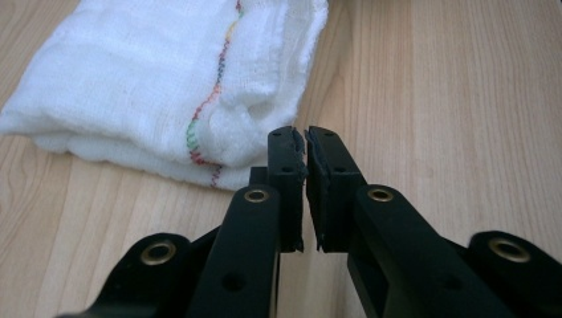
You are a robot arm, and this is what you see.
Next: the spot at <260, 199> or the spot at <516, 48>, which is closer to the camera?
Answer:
spot at <260, 199>
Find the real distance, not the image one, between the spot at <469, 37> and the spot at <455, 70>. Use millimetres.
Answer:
26
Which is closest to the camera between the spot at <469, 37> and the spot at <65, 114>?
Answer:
spot at <65, 114>
